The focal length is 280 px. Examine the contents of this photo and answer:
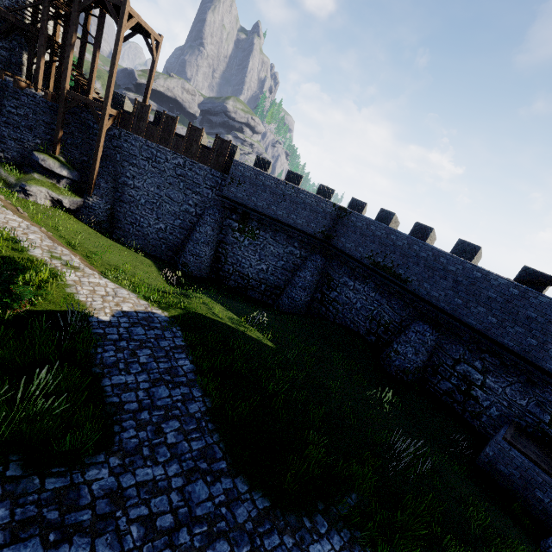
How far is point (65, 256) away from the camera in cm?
1202

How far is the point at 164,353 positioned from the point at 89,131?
19411mm

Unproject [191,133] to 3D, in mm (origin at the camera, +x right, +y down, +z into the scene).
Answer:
(-5848, -9827, 19000)

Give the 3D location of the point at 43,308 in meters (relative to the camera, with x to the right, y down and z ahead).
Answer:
(-7.36, 1.02, 8.73)

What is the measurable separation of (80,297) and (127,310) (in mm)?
1595

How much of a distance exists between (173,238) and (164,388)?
51.1 feet

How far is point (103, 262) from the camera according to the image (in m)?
14.9

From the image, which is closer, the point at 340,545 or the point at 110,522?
the point at 110,522

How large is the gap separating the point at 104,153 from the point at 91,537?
74.2 ft

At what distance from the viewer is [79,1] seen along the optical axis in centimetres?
1661

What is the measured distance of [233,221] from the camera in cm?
2042

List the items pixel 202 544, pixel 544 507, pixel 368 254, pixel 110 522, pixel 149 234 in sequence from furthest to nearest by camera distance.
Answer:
pixel 149 234 > pixel 368 254 > pixel 544 507 > pixel 202 544 > pixel 110 522

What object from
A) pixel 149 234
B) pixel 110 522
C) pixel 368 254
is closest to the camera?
pixel 110 522

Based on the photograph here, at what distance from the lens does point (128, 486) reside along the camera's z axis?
5.35m

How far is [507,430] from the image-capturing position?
35.6ft

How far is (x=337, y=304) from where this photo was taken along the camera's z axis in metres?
19.0

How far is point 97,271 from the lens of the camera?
1255 centimetres

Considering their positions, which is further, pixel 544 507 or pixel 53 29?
pixel 53 29

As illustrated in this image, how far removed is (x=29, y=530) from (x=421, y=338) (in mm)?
14981

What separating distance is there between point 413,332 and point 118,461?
13693 millimetres

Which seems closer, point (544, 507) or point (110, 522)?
point (110, 522)

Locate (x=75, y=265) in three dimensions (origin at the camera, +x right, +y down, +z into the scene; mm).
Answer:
(-8514, -458, 11719)

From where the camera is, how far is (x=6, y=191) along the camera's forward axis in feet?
53.5
